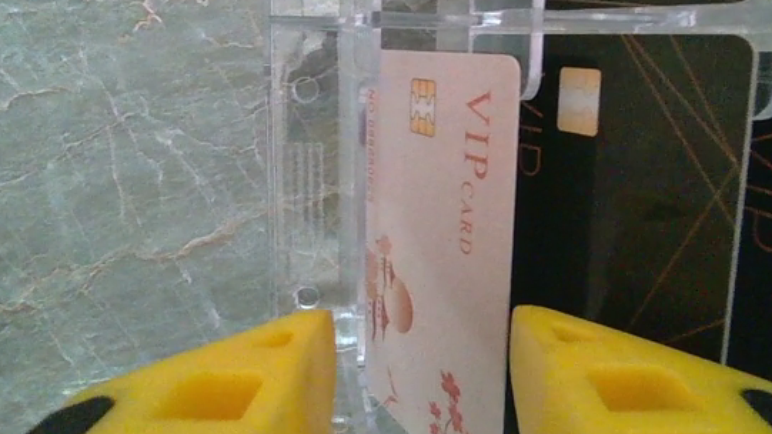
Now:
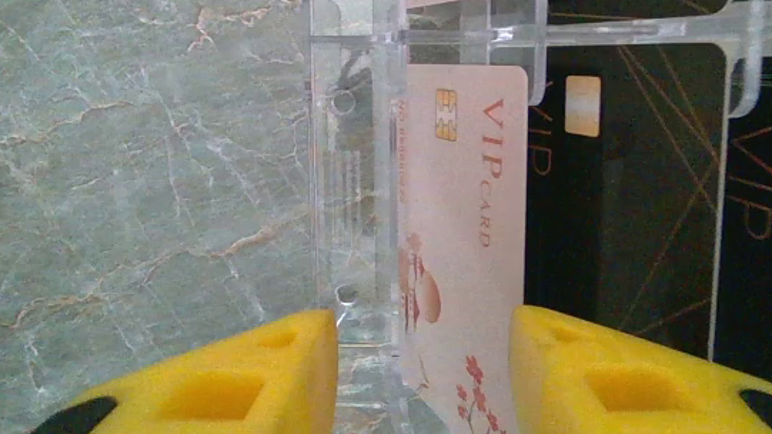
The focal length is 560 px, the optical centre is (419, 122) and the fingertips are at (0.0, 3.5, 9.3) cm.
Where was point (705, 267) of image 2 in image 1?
[718, 283]
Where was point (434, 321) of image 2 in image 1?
[405, 331]
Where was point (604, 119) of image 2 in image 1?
[604, 116]
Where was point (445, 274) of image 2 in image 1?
[419, 281]
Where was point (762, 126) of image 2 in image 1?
out of view
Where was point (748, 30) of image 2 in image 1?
out of view
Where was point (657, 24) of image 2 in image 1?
[668, 12]
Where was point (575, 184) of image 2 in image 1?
[568, 188]
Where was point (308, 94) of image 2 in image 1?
[268, 82]
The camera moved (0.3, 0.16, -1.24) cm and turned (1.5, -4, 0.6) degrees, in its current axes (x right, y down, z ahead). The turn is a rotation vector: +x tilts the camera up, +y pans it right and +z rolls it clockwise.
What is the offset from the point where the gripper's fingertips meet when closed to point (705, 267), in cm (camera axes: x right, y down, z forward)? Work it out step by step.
In image 1: (718, 283)
Lens distortion: small
With the camera's turn undone = (718, 283) rotated by (-1.5, 4, -0.6) degrees = (775, 303)
Shift in x = 775 - 705 = 70 px
Pixels from centre = 775 - 419 = 356 px
Depth = (focal length * move right - pixels from centre * move ahead) / shift = (560 * 0.3 - 356 * (-1.24)) / 70 = (168 - (-441.44)) / 70 = 609.44 / 70 = 8.7 cm
Right of the camera = (x - centre x) * depth / focal length = (705 - 419) * 8.7 / 560 = 4.4 cm
Down from the camera = (y - centre y) * depth / focal length = (267 - 122) * 8.7 / 560 = 2.3 cm
Offset = (right, down, depth) - fingertips = (4.4, 2.3, 8.7) - (0.0, 3.5, 9.3) = (4.4, -1.2, -0.6) cm
Between the fingers? maybe
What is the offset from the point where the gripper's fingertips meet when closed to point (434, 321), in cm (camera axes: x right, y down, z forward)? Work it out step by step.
In image 1: (405, 331)
Lens distortion: small
With the camera's turn undone = (405, 331) rotated by (-1.5, 4, -0.6) degrees = (446, 348)
Shift in y = 348 - 321 = 27 px
Pixels from centre = 348 - 122 = 226 px
Depth = (focal length * move down - pixels from centre * move ahead) / shift = (560 * 0.16 - 226 * (-1.24)) / 27 = (89.6 - (-280.24)) / 27 = 369.84 / 27 = 13.7 cm
Right of the camera = (x - centre x) * depth / focal length = (434 - 419) * 13.7 / 560 = 0.4 cm
Down from the camera = (y - centre y) * depth / focal length = (321 - 122) * 13.7 / 560 = 4.9 cm
Offset = (right, down, depth) - fingertips = (0.4, 4.9, 13.7) - (0.0, 3.5, 9.3) = (0.4, 1.4, 4.4) cm
Between the fingers? no
